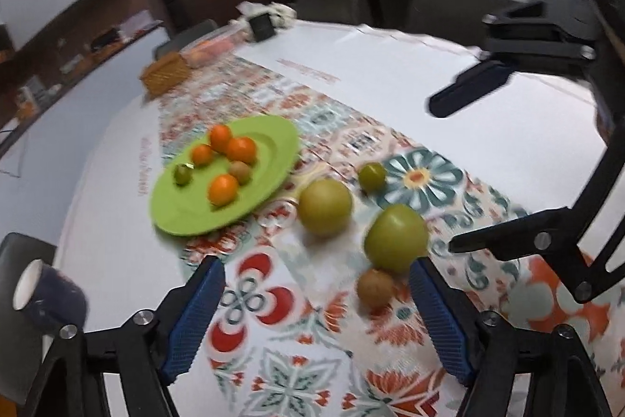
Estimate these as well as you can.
Q1. In photo terms, if a rope tied to the small green fruit @ (182, 175) is pulled leftwards, does the small green fruit @ (182, 175) move toward the centre or away from the centre?
A1. Away from the centre

Q2. If you spun the picture half a turn, which of the small brown fruit @ (376, 287) or the yellow-green pear would sit lower in the frame?
A2. The yellow-green pear

